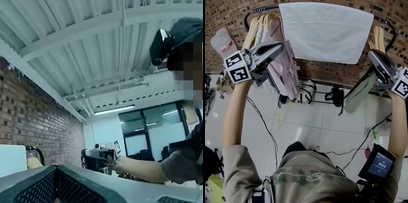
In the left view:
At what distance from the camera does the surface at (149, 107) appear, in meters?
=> 4.61 metres or so.
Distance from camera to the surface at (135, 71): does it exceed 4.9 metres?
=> Nope
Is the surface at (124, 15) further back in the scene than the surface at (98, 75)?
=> Nope
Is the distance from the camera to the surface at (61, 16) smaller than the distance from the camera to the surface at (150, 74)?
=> Yep
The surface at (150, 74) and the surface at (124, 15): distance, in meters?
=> It's about 1.56 metres.
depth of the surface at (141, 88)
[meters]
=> I'd estimate 3.86 metres.
